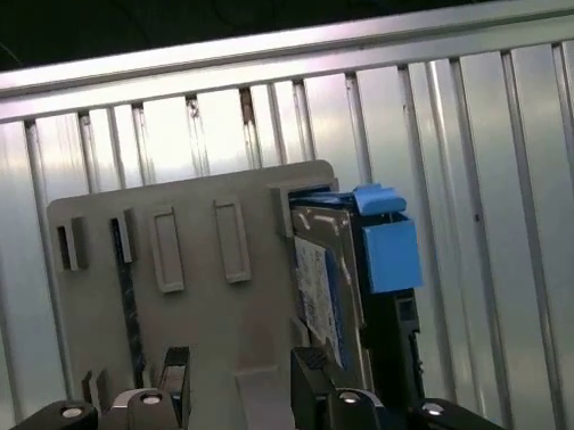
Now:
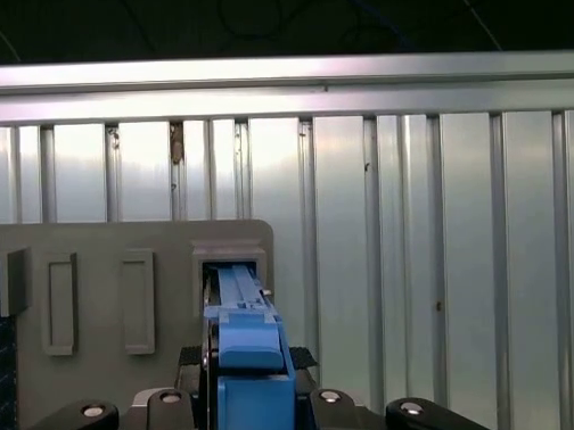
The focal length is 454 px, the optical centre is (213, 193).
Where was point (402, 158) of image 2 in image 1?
[433, 97]
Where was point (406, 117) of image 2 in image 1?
[432, 63]
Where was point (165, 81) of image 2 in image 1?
[231, 55]
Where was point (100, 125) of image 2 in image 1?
[182, 98]
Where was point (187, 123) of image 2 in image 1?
[253, 88]
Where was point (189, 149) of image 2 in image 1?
[257, 110]
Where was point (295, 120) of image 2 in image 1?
[342, 75]
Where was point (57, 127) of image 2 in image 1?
[146, 104]
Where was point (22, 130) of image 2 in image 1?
[116, 110]
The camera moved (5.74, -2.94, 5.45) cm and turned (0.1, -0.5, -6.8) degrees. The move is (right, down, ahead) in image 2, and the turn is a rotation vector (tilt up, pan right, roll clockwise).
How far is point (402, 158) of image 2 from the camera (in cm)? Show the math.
Match in image 1: (433, 97)
Lens distortion: small
Corrected for the turn = (433, 97) rotated by (-0.1, 0.5, 6.8) degrees = (448, 124)
Disparity in x = 448 − 402 = 46 px
Pixels from centre = 448 − 213 = 235 px
Depth = (focal length × move right − pixels from centre × move ahead) ÷ disparity = (454 × 5.74 − 235 × 5.45) ÷ 46 = (2605.96 − 1280.75) ÷ 46 = 1325.21 ÷ 46 = 28.8 cm
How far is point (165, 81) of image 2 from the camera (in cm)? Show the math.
Match in image 1: (231, 55)
Lens distortion: small
Corrected for the turn = (231, 55) rotated by (-0.1, 0.5, 6.8) degrees = (251, 59)
Disparity in x = 251 − 165 = 86 px
Pixels from centre = 251 − 213 = 38 px
Depth = (focal length × move right − pixels from centre × move ahead) ÷ disparity = (454 × 5.74 − 38 × 5.45) ÷ 86 = (2605.96 − 207.1) ÷ 86 = 2398.86 ÷ 86 = 27.9 cm
